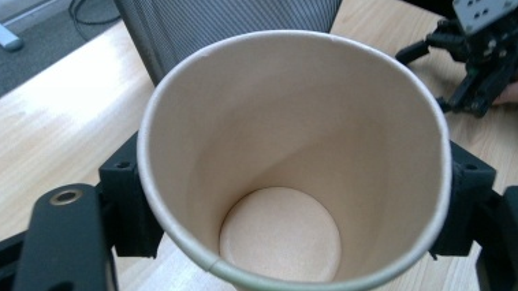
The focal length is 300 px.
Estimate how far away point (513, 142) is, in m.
0.354
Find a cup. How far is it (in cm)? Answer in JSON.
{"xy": [294, 156], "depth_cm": 14.3}
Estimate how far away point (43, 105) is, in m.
0.353
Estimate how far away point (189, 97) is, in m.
0.090
